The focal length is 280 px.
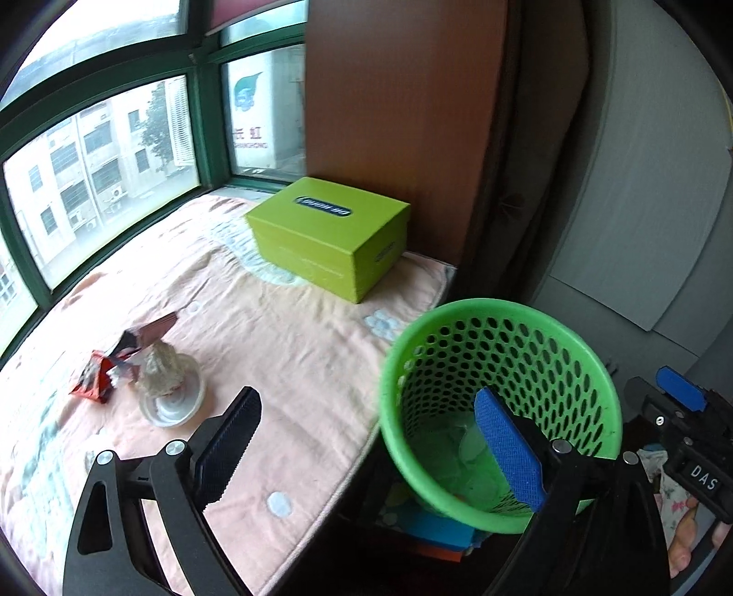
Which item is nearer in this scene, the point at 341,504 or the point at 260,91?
the point at 341,504

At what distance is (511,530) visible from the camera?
14.0 cm

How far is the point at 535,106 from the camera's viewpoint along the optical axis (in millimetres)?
412

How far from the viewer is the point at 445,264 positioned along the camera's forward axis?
0.447 m

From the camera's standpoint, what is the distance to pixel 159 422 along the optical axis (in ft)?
0.766

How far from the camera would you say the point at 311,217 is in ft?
1.192

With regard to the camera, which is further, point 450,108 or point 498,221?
point 498,221

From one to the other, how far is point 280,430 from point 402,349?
0.147 m

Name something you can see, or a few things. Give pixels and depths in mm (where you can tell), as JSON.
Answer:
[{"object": "green perforated waste basket", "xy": [503, 321], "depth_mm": 336}, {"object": "red snack wrapper", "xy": [98, 378]}, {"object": "brown wooden panel", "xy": [403, 106], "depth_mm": 310}, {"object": "lime green box", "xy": [329, 238], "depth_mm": 330}]

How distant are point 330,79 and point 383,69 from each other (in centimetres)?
8.9

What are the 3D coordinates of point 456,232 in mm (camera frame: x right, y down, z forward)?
(137, -122, 403)

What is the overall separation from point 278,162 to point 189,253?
0.624m

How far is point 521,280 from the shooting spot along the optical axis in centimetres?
73.6

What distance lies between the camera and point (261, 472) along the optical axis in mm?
220

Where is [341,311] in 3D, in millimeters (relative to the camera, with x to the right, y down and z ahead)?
(-32, -2, 366)

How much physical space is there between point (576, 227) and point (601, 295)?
0.194 metres

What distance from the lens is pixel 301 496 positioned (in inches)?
8.15
